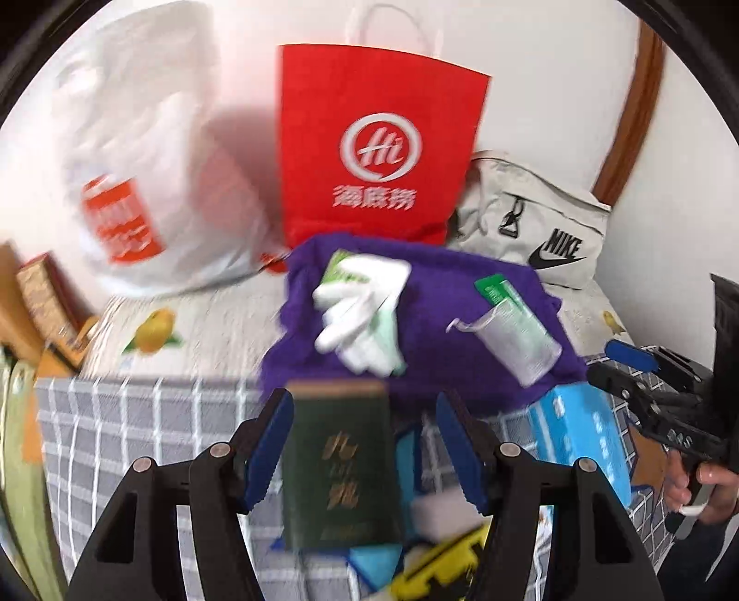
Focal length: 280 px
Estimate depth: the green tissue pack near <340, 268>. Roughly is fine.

Looks like 30cm.

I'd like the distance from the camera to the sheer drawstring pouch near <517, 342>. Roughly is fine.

Estimated at 31cm.

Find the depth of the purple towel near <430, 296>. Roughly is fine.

Close to 35cm.

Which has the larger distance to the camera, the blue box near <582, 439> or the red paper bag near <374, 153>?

The red paper bag, by depth.

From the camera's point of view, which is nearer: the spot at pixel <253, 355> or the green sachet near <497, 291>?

The spot at pixel <253, 355> is closest.

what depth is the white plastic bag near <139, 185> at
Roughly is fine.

Looks like 16cm.

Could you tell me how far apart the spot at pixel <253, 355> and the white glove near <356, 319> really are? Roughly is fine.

I'd say 12cm.

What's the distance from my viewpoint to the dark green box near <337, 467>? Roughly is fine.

It's 16cm away.

